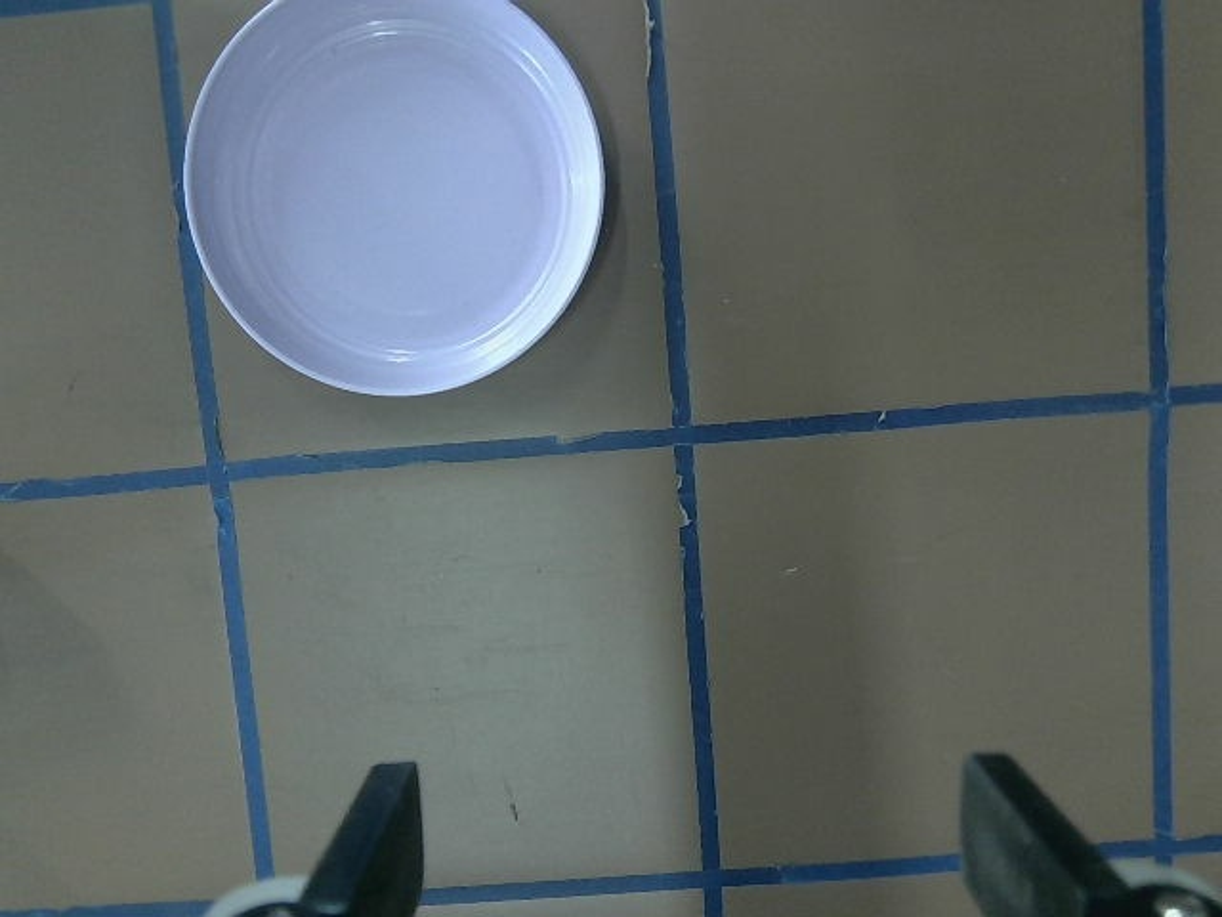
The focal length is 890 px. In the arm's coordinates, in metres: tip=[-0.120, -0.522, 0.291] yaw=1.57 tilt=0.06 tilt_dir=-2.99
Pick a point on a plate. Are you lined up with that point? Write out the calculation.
Plate: pixel (392, 170)
Going straight down, the gripper lands at: (650, 542)
Gap right in the image ~ -0.125 m
Gap up in the image ~ 0.191 m
Image right, in the arm's axes = (cos(yaw), sin(yaw)) = (cos(1.57), sin(1.57)) = (0.001, 1.000)
Image up, in the arm's axes = (-sin(yaw), cos(yaw)) = (-1.000, 0.001)
Move = gap right * image right + gap up * image up = -0.125 * (0.001, 1.000) + 0.191 * (-1.000, 0.001) = (-0.191, -0.125) m
Goal = tip + move = (-0.120, -0.522) + (-0.191, -0.125) = (-0.311, -0.647) m
Distance to move = sqrt((-0.191)**2 + (-0.125)**2) = 0.228 m
Lined up (within 0.02 m)? 0.228 >= 0.02, so no
